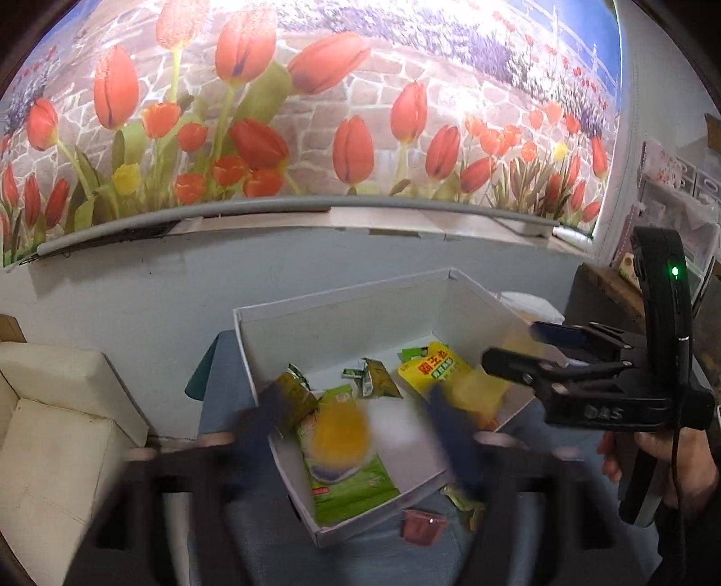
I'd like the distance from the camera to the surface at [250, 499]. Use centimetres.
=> about 20.4 centimetres
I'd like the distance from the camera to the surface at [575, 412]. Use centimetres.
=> about 10.2 centimetres
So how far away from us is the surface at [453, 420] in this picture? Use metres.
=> about 0.091 metres
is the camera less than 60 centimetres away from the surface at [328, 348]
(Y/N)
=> Y
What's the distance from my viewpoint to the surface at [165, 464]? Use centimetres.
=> about 6.1 centimetres
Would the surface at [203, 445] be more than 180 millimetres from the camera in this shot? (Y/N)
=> N
